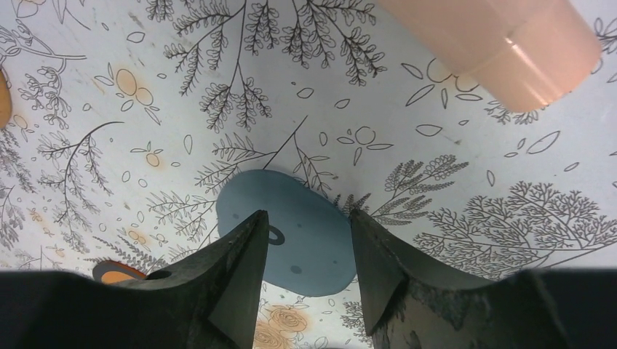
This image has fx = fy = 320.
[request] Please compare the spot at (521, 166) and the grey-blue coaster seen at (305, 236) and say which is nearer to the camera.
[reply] the spot at (521, 166)
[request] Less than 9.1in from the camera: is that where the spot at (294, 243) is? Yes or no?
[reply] yes
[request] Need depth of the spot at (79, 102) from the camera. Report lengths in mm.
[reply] about 161mm
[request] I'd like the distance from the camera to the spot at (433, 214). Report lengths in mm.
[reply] about 139mm
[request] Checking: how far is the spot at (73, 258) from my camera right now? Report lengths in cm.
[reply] about 26.4cm
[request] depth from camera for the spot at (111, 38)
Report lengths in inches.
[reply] about 5.3in
